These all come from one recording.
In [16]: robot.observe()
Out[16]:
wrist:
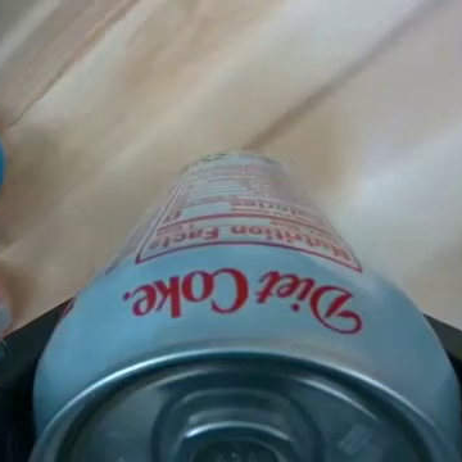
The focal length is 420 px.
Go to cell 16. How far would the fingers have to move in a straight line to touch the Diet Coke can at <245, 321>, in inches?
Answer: ~2.2 inches
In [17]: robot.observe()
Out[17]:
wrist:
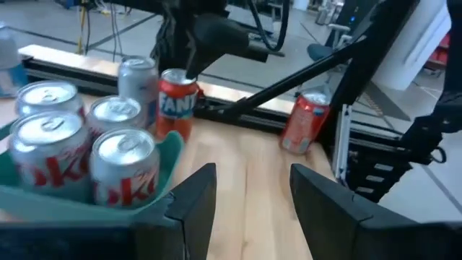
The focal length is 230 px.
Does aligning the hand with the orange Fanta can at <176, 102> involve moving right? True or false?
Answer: False
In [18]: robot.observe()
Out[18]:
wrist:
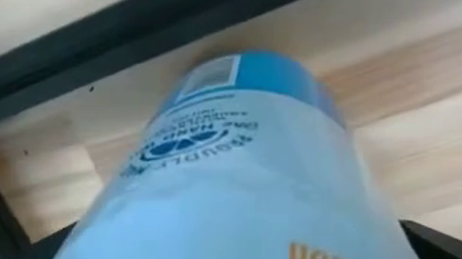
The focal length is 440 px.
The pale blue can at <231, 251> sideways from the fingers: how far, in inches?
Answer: Left 0.3 inches
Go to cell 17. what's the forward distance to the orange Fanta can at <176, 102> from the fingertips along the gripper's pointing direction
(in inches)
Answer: ~10.7 inches
